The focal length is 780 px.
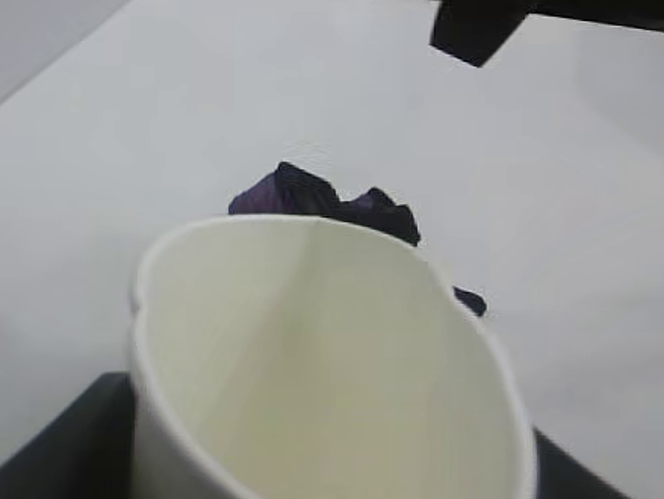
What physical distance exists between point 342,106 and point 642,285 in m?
0.249

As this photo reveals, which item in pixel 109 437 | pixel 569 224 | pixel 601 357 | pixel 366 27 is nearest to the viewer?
pixel 109 437

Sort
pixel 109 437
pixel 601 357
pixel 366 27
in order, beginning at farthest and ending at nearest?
1. pixel 366 27
2. pixel 601 357
3. pixel 109 437

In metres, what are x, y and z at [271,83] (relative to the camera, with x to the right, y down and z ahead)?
(-0.046, -0.126, 0.594)

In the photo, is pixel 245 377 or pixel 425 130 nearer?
pixel 245 377

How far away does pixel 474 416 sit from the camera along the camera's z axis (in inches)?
4.07

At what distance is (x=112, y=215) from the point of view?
0.442 metres

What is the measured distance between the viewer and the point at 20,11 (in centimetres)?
54.7

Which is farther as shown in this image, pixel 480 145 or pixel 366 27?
pixel 366 27

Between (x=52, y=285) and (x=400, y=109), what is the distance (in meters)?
0.284

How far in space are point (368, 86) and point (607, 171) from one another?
187 mm

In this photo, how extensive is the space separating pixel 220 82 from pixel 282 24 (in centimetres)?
12.8

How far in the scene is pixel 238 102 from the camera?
56.5cm

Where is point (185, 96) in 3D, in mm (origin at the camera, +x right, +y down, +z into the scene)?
(-108, -113, 572)

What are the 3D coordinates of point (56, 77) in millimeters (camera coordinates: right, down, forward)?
(-210, -131, 588)

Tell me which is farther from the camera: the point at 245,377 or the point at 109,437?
the point at 245,377

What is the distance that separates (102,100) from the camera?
560 millimetres

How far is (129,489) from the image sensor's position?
0.110m

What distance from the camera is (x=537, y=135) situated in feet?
1.767

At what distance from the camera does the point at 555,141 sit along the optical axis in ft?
1.750

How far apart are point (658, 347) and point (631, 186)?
14.6 centimetres

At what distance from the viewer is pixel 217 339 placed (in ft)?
0.461

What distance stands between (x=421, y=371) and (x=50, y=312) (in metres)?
0.281
